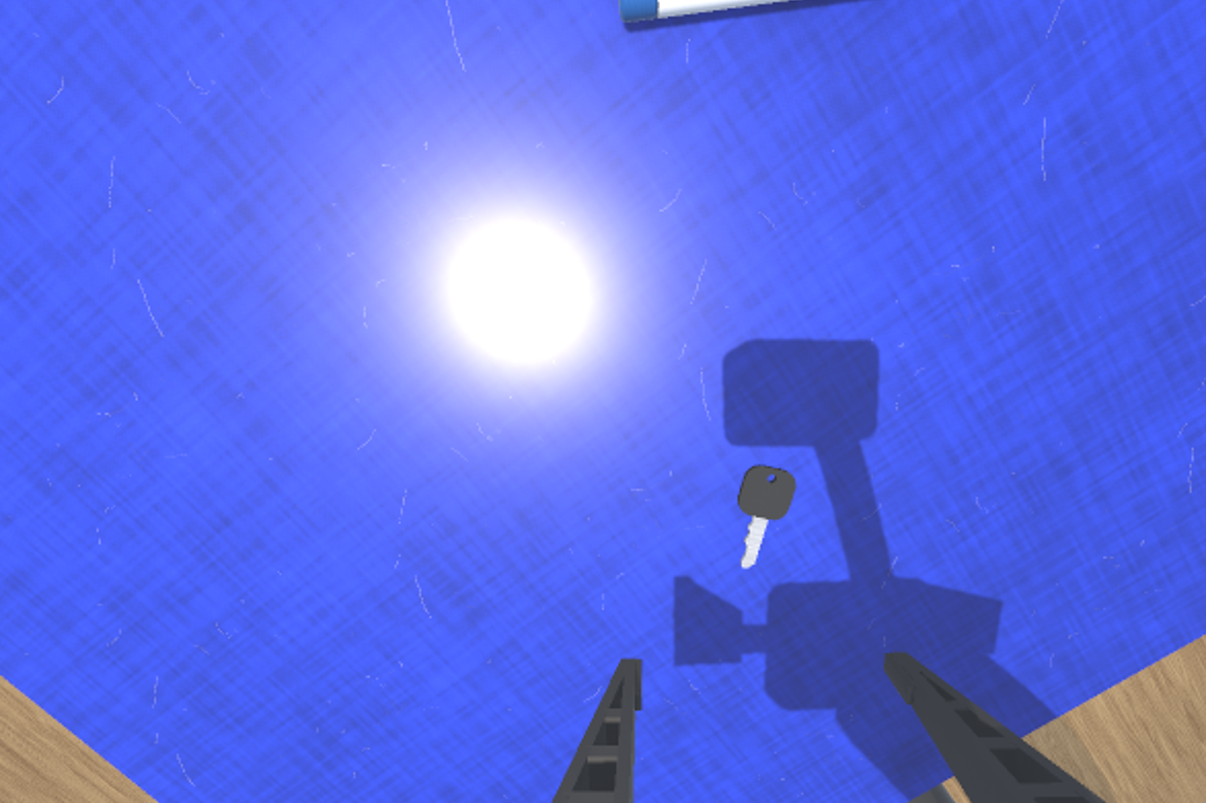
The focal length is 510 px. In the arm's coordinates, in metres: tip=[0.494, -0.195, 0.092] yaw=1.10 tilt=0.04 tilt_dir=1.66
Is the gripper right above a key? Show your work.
Key: at (763, 504)
Spot straight below the gripper: (711, 541)
Error right in the picture: about 0.023 m
Error up in the picture: about 0.019 m
Picture right, in the arm's axes = (cos(yaw), sin(yaw)) = (cos(1.10), sin(1.10)) = (0.454, 0.891)
Picture up, in the arm's axes = (-sin(yaw), cos(yaw)) = (-0.891, 0.454)
Move = error right * picture right + error up * picture up = 0.023 * (0.454, 0.891) + 0.019 * (-0.891, 0.454) = (-0.006, 0.029) m
New position = tip + move = (0.494, -0.195) + (-0.006, 0.029) = (0.488, -0.166) m
Distance to move = sqrt((-0.006)^2 + 0.029^2) = 0.030 m
Lined up (within 0.02 m)? 0.030 >= 0.02, so no
